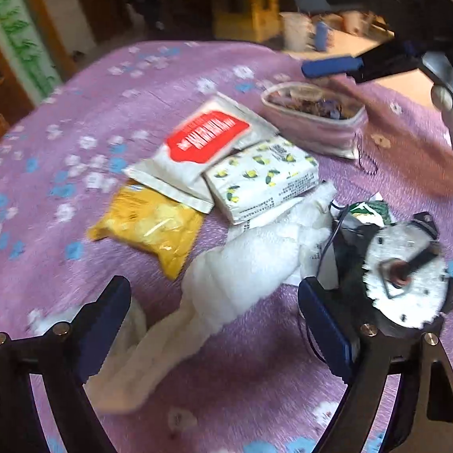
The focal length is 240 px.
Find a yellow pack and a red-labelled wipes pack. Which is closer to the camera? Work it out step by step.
Yellow pack: at (159, 225), depth ≈ 16.0 cm
Red-labelled wipes pack: at (223, 125), depth ≈ 19.1 cm
Comparison: 16.0 < 19.1
Closer to the camera: yellow pack
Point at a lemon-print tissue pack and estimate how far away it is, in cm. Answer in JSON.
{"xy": [253, 180], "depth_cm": 15.8}
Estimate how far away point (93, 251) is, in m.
0.182
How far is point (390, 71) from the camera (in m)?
0.152
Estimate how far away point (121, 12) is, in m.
3.078
